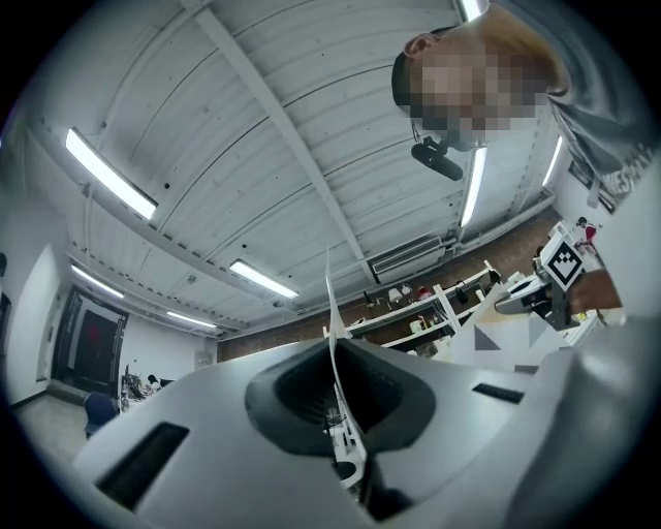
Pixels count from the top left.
Report the depth value at the point at (427, 289). In meters, please. Number only. -> 2.18
Could you estimate how far the point at (431, 216) is from the camera (meters)? Number only. -> 2.15
Pick the farther one: the point at (466, 259) or the point at (222, 336). -> point at (222, 336)
What is the range offset of the point at (348, 186) behind the point at (381, 136) (meters)? Number only. -> 0.38
How far do you reckon the point at (222, 336) is from the point at (381, 136) (meters)? Number only. -> 6.15
Report the depth value at the point at (372, 130). In meters, please. Number only. -> 1.10
